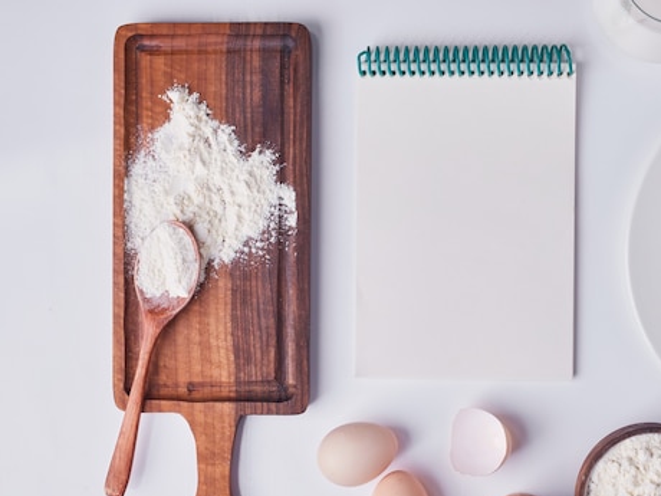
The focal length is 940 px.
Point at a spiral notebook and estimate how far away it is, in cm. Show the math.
Position in the image: (466, 213)
Opposite edges: (463, 377), (469, 46)
Span in pixels = sqrt((469 - 463)^2 + (377 - 46)^2) = 331 px
True span: about 21.9 cm
Depth = focal length * true span / span in pixels = 940 * 21.9 / 331 = 62.2 cm
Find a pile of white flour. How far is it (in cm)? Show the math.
Position in the image: (206, 186)
Opposite edges: (142, 143), (278, 236)
Span in pixels = sqrt((278 - 142)^2 + (236 - 143)^2) = 165 px
True span: about 10.8 cm
Depth = focal length * true span / span in pixels = 940 * 10.8 / 165 = 61.5 cm
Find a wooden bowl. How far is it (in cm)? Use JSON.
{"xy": [599, 456], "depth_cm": 59.0}
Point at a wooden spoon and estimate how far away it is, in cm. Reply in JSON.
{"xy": [150, 337], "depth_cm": 62.3}
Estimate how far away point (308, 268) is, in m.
0.63
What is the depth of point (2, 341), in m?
0.65
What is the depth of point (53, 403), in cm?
65.0
